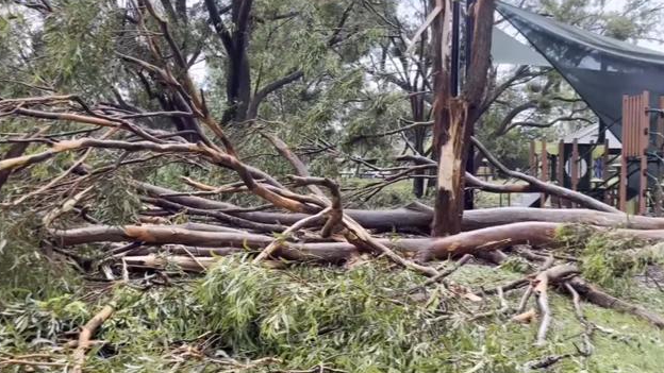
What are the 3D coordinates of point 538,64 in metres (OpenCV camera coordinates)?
(2.60, -1.54, 7.68)

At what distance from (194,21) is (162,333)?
20.1 feet

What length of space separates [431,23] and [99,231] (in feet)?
8.57

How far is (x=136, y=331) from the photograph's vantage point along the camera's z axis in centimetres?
208

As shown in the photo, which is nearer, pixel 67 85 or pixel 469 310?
pixel 469 310

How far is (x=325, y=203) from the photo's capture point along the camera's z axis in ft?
11.5

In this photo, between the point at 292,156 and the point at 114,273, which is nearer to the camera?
the point at 114,273

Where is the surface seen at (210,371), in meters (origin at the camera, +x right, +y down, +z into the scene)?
(-0.36, 0.54, 1.79)

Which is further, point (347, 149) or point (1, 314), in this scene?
point (347, 149)

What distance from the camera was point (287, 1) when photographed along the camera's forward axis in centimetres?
788

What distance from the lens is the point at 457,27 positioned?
193 inches

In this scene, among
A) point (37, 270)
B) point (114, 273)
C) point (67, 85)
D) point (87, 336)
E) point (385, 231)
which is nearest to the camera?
point (87, 336)

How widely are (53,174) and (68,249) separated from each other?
67cm

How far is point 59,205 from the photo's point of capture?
9.32 ft

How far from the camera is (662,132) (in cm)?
592

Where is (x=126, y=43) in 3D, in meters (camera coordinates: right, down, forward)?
(-1.42, -0.99, 4.22)

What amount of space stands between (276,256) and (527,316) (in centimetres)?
120

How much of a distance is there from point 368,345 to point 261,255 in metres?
0.83

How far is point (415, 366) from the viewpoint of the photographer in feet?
6.09

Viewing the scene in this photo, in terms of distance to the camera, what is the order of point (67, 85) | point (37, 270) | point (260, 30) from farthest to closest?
1. point (260, 30)
2. point (67, 85)
3. point (37, 270)

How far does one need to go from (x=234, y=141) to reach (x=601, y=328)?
3.19 m

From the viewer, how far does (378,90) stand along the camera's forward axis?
6.07 meters

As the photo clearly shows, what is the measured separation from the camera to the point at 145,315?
225 centimetres
